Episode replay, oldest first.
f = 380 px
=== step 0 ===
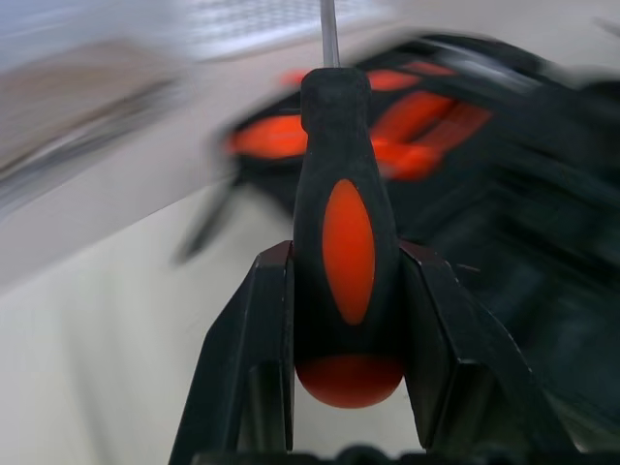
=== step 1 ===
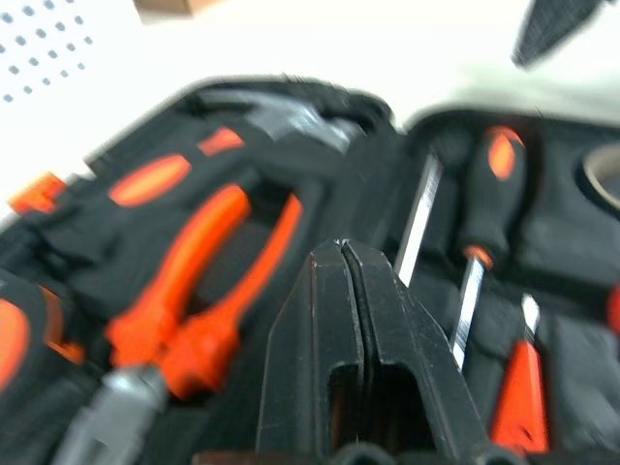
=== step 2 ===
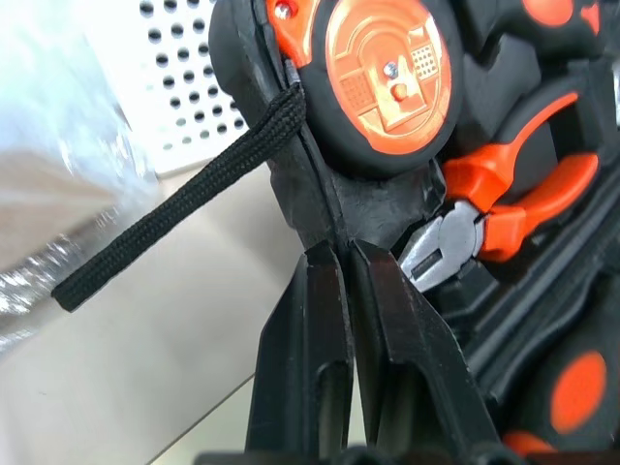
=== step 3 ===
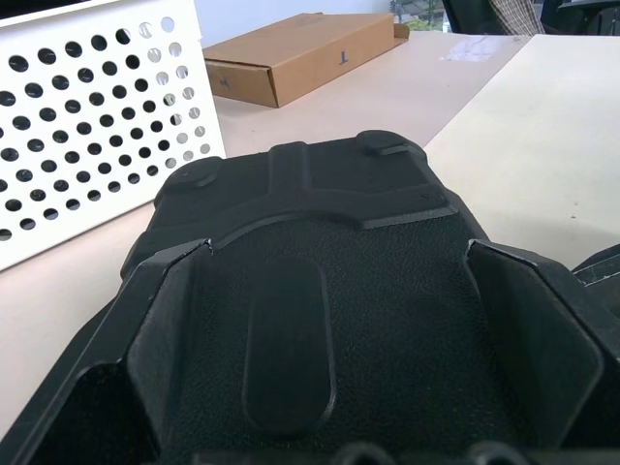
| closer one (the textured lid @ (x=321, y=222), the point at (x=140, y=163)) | The textured lid @ (x=321, y=222) |
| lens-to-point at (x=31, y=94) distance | 21.6 cm |
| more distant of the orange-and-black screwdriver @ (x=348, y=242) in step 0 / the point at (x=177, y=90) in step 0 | The point at (x=177, y=90) in step 0 |
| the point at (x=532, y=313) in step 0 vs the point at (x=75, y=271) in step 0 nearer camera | The point at (x=532, y=313) in step 0 |
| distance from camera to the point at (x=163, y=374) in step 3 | 7.1 cm |
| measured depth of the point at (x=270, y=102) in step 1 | 23.2 cm |
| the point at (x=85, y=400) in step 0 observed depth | 17.3 cm |
